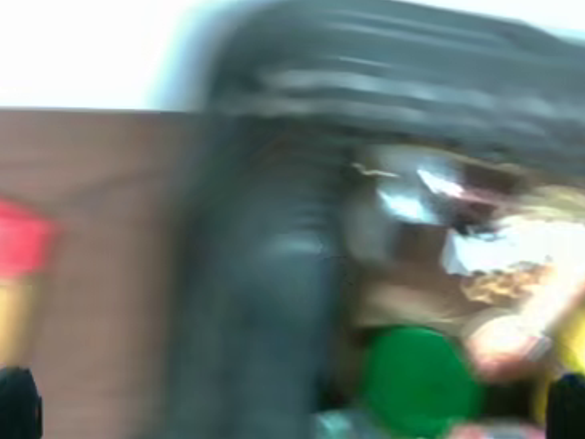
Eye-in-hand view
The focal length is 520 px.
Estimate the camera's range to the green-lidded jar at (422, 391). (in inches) 13 inches
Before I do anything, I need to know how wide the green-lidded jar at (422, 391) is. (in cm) 7 centimetres
